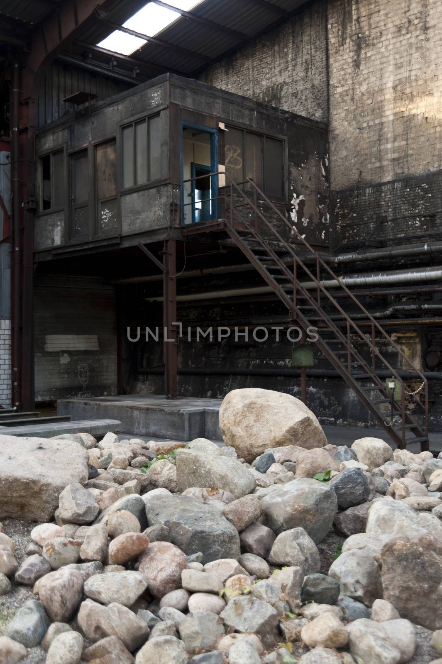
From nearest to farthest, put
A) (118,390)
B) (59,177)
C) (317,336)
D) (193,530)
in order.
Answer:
(193,530) < (317,336) < (59,177) < (118,390)

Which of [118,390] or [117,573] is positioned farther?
[118,390]

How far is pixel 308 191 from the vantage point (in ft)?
50.4

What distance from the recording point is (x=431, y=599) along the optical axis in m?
3.94

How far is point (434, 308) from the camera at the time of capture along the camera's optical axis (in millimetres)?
12266

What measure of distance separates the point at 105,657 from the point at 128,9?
1555 centimetres

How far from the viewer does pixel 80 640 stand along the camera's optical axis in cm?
355

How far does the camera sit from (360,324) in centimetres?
1290

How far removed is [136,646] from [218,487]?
6.45 ft

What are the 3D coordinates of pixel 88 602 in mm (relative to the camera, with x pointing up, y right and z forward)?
(-1549, -760, 3762)

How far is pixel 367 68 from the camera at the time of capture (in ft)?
49.0

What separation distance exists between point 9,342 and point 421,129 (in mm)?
10729

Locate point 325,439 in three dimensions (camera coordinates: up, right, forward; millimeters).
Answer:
(-1286, 1254, 7883)

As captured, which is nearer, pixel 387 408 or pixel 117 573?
pixel 117 573

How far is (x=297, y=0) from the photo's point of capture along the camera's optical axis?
1602 centimetres

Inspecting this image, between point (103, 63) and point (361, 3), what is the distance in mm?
7163

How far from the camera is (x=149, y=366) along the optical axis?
61.6 feet

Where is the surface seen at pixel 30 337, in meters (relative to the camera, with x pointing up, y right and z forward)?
(-0.13, -4.61, 15.96)

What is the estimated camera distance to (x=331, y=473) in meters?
6.09

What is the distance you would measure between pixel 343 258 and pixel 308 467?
8429 millimetres

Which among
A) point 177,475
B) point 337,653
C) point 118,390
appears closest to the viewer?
point 337,653

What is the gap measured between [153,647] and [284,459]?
3.63 meters
